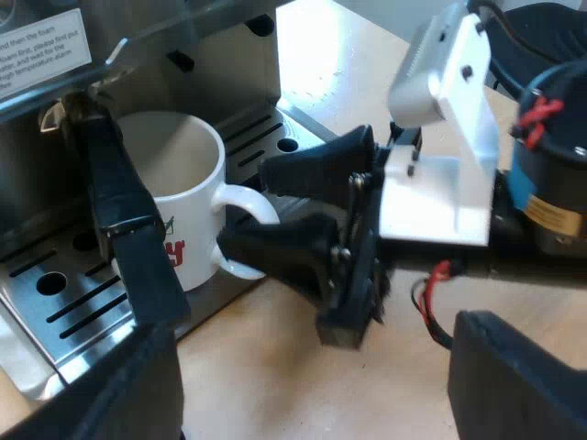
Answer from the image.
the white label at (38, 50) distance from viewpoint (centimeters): 22
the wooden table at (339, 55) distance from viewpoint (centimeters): 69
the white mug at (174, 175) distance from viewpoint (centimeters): 37
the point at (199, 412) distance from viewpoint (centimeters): 38
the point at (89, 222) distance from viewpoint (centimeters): 41
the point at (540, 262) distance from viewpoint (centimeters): 26
